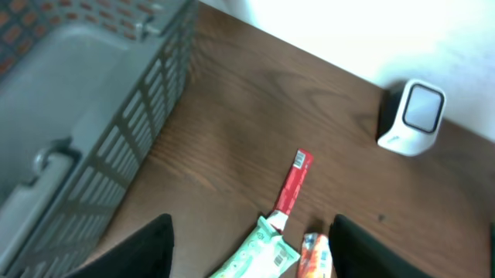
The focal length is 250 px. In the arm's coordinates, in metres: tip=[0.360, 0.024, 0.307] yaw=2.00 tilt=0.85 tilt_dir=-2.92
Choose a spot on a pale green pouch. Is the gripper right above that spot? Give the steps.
Pale green pouch: pixel (265, 255)
Where the gripper would land: (199, 234)
Offset right in the picture ≈ 0.097 m
Offset up in the picture ≈ -0.029 m
Picture right, in the arm's axes = (cos(yaw), sin(yaw)) = (cos(2.00), sin(2.00)) = (-0.416, 0.909)
Picture up, in the arm's axes = (-sin(yaw), cos(yaw)) = (-0.909, -0.416)
Move = offset right · picture right + offset up · picture up = 0.097 · (-0.416, 0.909) + (-0.029) · (-0.909, -0.416) = (-0.014, 0.100) m
Target = tip + move = (0.360, 0.024) + (-0.014, 0.100) = (0.346, 0.124) m
Distance to move = √((-0.014)² + 0.100²) = 0.101 m
Lined up (within 0.02 m)? 0.101 ≥ 0.02, so no
